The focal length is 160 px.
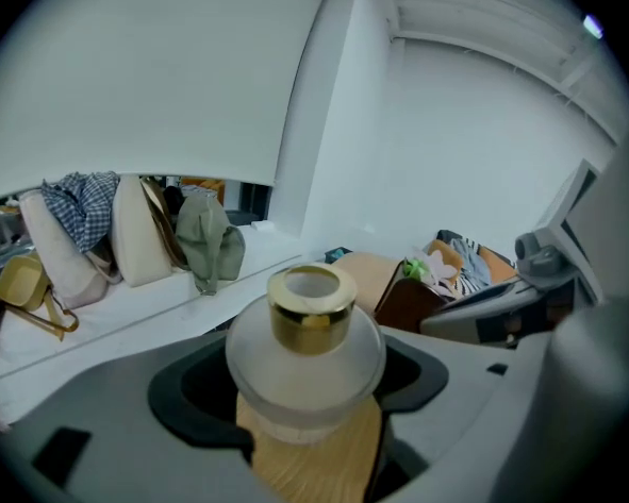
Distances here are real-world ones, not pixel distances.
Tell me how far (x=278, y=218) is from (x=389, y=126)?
4.896 ft

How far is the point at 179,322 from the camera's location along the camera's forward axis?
36.7 cm

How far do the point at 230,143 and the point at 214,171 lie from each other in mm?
129

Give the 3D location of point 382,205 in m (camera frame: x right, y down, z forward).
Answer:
(0.678, -0.454, 1.512)

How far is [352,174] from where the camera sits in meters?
1.070

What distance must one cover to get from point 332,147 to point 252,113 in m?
0.412

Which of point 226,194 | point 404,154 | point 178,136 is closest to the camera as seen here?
point 178,136

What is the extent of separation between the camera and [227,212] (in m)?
0.838

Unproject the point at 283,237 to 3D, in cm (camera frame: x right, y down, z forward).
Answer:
(-15.5, -7.0, 79.4)

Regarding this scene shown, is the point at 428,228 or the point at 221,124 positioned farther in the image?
the point at 428,228

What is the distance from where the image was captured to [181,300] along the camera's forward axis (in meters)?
0.349

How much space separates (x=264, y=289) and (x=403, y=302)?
0.617 metres

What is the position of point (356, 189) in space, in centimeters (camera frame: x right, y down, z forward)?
(33.4, -49.2, 122.4)

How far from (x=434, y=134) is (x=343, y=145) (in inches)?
44.99

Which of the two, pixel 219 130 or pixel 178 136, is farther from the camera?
pixel 219 130

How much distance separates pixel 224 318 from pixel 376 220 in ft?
5.018

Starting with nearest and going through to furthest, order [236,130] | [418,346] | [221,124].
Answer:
[418,346]
[221,124]
[236,130]

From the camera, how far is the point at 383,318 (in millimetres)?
206

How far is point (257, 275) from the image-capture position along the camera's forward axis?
0.622 meters

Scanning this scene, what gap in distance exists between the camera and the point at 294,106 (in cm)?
65.0

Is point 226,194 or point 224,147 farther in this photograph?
point 226,194

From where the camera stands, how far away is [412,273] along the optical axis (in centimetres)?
18.4

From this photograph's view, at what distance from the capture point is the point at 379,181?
1469 mm
